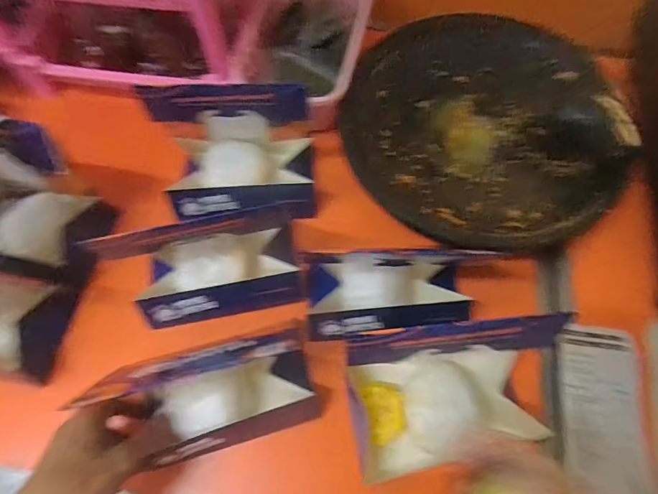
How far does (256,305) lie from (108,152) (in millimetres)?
372

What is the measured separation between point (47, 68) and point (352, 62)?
15.00 inches

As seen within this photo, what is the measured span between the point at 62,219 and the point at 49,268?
62 millimetres

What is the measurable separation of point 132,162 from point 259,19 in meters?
0.298

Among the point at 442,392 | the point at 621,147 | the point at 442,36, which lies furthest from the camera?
the point at 442,36

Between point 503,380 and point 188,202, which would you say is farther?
point 188,202

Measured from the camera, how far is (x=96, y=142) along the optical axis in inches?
24.63

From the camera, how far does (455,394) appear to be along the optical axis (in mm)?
391

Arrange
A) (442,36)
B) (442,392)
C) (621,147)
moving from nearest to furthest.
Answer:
(442,392) → (621,147) → (442,36)

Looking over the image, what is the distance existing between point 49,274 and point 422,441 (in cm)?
42.0

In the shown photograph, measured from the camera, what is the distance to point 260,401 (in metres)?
0.438

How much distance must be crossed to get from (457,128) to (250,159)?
26.5 cm

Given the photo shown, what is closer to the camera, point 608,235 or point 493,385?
point 493,385

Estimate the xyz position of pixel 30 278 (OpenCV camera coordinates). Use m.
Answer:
(-0.308, 0.032, 0.432)

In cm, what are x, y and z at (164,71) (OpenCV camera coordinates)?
(-23.0, -24.7, 58.7)

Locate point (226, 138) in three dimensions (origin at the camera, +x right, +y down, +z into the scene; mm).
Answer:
(-120, -127, 490)

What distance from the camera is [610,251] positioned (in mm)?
474

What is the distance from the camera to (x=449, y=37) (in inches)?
21.48

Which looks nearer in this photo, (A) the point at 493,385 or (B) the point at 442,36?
(A) the point at 493,385

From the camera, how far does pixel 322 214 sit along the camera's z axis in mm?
519

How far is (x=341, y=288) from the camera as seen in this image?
0.453m

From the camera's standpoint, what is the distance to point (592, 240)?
486 millimetres

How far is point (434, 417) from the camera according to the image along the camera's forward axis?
1.290ft
